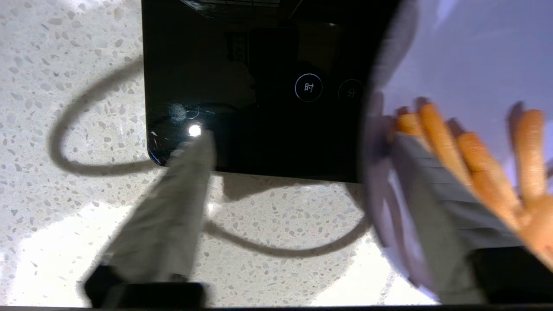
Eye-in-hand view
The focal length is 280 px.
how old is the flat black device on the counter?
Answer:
i can't tell its age from a photo.
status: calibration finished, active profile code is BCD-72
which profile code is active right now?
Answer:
the active profile code is BCD-72.
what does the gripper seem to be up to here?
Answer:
it seems to be handling a pale dish with orange stick-shaped pieces in it.
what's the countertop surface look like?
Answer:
it's pale with lots of little speckles all over.
Which one is deeper in the image, the surface at (x=250, y=220) or the surface at (x=205, y=110)?
Answer:
the surface at (x=250, y=220)
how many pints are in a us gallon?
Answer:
8 pints
